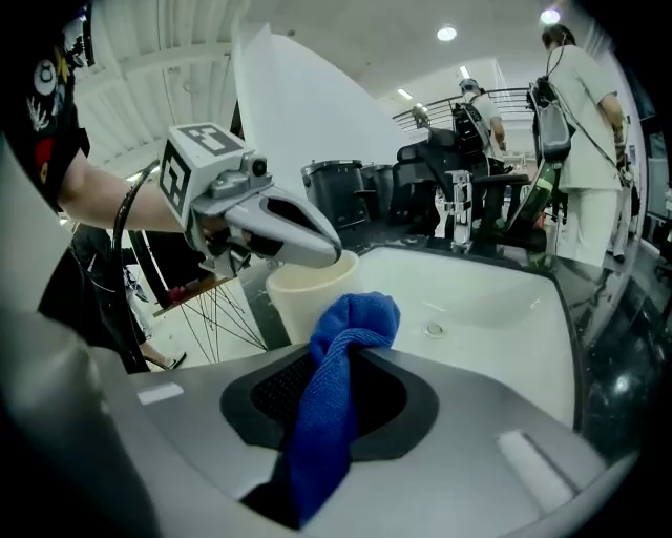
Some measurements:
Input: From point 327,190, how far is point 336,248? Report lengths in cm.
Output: 121.1 cm
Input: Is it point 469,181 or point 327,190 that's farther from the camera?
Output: Point 327,190
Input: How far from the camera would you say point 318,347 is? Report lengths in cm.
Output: 9.2 cm
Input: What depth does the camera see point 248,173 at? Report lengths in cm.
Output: 12.6 cm
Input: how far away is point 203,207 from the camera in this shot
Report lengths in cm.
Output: 9.6 cm
